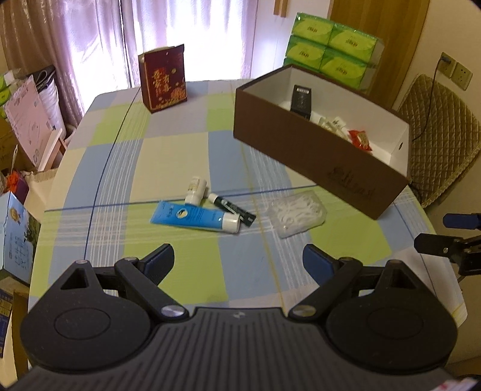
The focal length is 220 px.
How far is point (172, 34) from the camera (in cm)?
106.5
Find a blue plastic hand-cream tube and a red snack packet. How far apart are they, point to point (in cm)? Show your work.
Blue plastic hand-cream tube: pixel (189, 216), depth ≈ 32.6 cm
Red snack packet: pixel (359, 139), depth ≈ 45.7 cm
Offset across the image ≈ 38.9 cm
Depth offset = 45.7 - 32.6 = 13.1 cm
Distance = sqrt(offset across the image^2 + depth offset^2) = sqrt(38.9^2 + 13.1^2) = 41.0 cm
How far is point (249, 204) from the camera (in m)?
0.360
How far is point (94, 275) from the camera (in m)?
0.073
